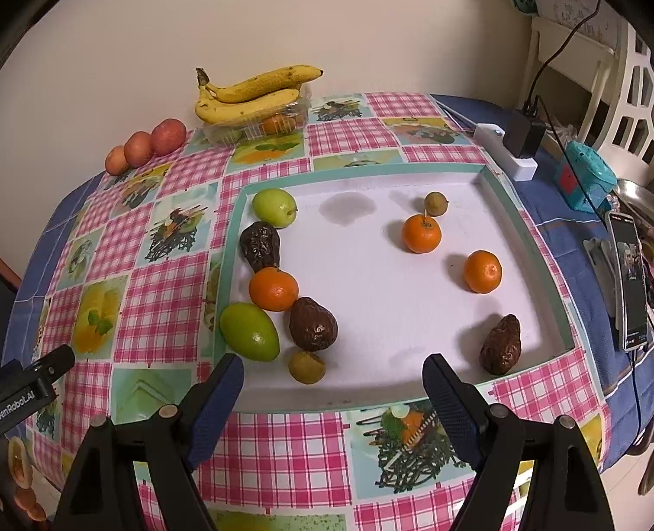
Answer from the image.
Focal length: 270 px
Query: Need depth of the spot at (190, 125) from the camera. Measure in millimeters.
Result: About 479 mm
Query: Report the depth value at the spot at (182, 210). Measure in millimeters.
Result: About 320 mm
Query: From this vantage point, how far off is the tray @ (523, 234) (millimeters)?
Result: About 214 mm
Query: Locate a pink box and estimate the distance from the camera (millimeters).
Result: I don't see a pink box.
